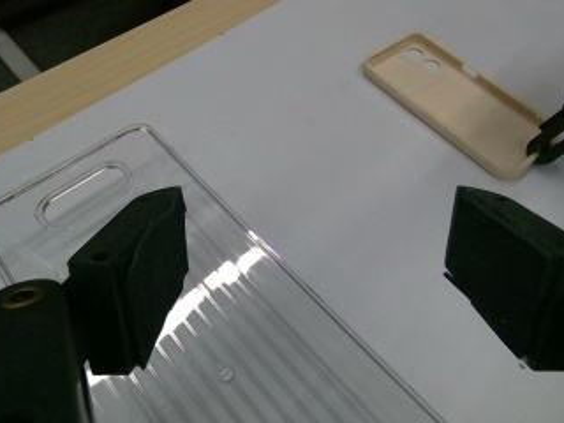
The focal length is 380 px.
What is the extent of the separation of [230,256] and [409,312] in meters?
0.12

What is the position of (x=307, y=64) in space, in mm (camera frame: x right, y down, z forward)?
(25, -140, 362)

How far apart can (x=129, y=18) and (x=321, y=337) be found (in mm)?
1563

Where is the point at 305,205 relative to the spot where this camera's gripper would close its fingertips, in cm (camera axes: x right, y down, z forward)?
(0.4, -0.7, 16.9)

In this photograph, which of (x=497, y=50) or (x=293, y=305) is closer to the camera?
(x=293, y=305)

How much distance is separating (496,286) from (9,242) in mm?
295

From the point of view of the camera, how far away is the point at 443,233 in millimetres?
270

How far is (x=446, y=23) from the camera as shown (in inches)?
15.71

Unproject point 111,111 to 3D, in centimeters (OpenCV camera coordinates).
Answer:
(-14.4, -8.4, 32.8)

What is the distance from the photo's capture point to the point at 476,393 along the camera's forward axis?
0.708ft

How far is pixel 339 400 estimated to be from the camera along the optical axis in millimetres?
213

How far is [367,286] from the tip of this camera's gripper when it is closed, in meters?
0.15

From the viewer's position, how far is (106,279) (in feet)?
0.22

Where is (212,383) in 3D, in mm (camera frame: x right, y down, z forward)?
(-39, 97, 217)

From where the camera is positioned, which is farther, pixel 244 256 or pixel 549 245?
pixel 244 256

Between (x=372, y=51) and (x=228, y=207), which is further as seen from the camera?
(x=372, y=51)

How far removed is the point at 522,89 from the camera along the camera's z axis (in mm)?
349

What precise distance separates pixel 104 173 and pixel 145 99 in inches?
3.24

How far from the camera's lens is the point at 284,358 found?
225mm

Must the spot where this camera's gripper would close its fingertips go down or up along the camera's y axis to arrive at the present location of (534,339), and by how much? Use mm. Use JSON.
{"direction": "down", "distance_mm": 22}

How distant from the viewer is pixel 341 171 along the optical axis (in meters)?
0.30

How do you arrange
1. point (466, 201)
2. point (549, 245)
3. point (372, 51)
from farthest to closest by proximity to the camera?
point (372, 51) > point (466, 201) > point (549, 245)

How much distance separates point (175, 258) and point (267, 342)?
6.10 inches

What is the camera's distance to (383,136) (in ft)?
1.04

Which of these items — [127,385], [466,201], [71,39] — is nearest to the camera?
[466,201]

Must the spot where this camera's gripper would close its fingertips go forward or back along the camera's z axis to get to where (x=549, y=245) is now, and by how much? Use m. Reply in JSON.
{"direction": "back", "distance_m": 0.043}

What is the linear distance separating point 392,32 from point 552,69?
16.0 cm
